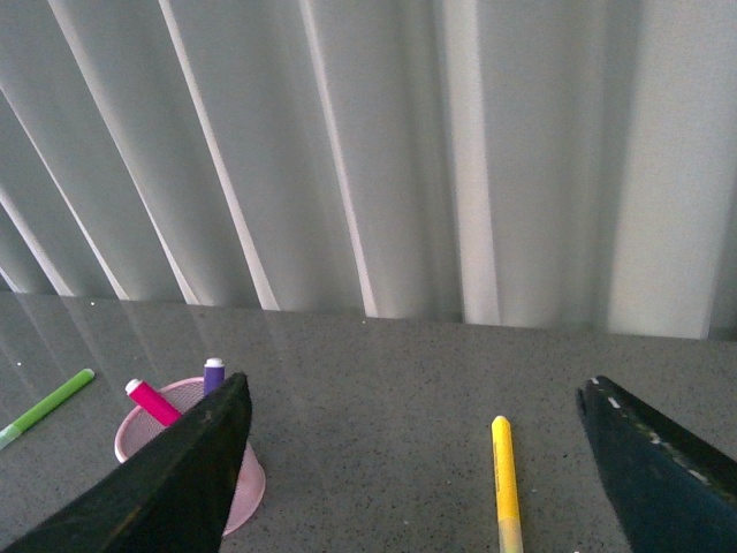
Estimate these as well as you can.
(1) Q: lateral offset of the purple pen at [213, 368] from the end effector's fingertips. Use centimetres.
Solution: 13 centimeters to the left
(2) Tell me the end-effector-frame translation to the cup. Use centimetres.
Solution: 19 centimeters to the left, 21 centimeters down, 17 centimeters forward
(3) The pink pen at [139, 391] right of the gripper? (Y/N)
Solution: N
(4) From the tips of the fingers, how far forward along the approach axis is the pink pen at [139, 391] (centimetres)?
Solution: 19 centimeters
(5) How far ahead along the tool axis is the purple pen at [213, 368] from the TCP (centimetres)?
Solution: 20 centimeters
(6) Point the gripper at the pink pen at [139, 391]: going by the camera picture, up or down?
Solution: down
